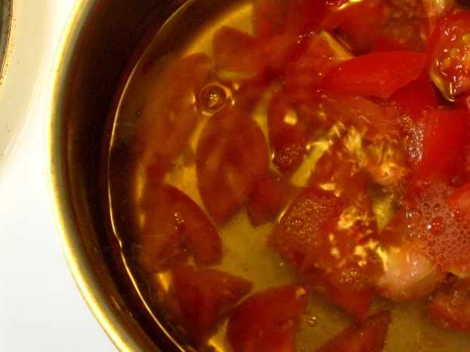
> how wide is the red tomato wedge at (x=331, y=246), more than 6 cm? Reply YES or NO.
NO.
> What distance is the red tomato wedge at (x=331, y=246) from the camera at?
Roughly 21.8 cm.
